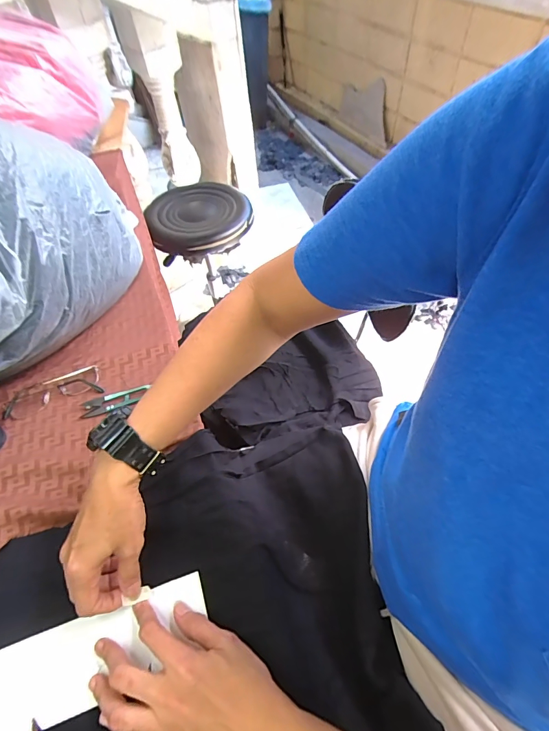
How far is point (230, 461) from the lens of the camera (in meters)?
0.506

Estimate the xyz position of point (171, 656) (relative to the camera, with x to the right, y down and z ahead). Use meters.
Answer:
(-0.086, 0.243, 0.309)

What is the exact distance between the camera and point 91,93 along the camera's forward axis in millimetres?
813

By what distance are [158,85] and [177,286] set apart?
70.3 centimetres

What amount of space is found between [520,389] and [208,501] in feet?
1.074

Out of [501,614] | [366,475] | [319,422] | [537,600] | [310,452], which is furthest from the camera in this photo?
[319,422]

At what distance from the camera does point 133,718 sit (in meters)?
0.291

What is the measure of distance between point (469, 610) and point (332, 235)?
305mm

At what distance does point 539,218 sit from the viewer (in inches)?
6.90

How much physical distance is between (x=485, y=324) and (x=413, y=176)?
94mm

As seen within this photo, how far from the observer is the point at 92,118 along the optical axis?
824 millimetres

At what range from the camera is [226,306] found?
0.359m

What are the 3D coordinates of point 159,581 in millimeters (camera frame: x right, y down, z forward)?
(-117, 219, 376)

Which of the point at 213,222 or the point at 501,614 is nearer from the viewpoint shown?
the point at 501,614

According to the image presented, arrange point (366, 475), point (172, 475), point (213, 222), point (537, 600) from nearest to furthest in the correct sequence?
point (537, 600)
point (172, 475)
point (366, 475)
point (213, 222)

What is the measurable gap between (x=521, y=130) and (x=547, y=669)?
29.0cm

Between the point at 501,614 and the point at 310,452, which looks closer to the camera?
the point at 501,614

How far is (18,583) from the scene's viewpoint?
0.384m

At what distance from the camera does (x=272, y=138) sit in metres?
2.312

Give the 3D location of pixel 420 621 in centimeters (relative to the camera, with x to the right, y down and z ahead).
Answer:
(14.5, 25.5, 36.9)

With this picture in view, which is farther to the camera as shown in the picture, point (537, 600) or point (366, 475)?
point (366, 475)

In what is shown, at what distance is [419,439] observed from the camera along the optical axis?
0.287 metres

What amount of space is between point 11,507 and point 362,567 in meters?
0.418
